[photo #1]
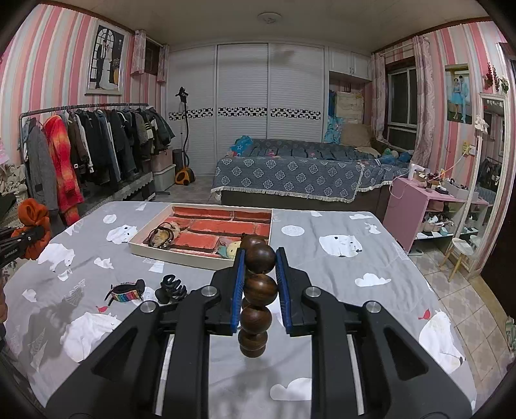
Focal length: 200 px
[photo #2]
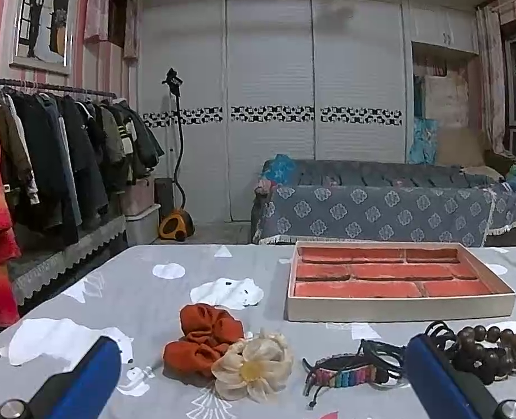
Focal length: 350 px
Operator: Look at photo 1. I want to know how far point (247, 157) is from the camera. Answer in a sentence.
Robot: Point (247, 157) lies at roughly 164.2 centimetres from the camera.
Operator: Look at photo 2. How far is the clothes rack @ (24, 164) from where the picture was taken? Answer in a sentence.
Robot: The clothes rack @ (24, 164) appears at a camera distance of 120.4 centimetres.
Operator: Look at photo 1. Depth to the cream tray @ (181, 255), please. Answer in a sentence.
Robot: The cream tray @ (181, 255) has a depth from the camera of 38.2 centimetres.
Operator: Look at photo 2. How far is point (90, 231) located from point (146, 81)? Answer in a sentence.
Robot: From point (90, 231) to point (146, 81) it is 214.8 centimetres.
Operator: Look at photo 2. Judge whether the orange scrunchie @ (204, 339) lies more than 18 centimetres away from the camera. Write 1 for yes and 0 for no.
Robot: 1
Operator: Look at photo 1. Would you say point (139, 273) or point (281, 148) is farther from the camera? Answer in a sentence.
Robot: Given point (139, 273) and point (281, 148), the farther one from the lens is point (281, 148).
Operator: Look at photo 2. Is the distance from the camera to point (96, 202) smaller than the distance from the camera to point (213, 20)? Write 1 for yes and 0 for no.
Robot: 1
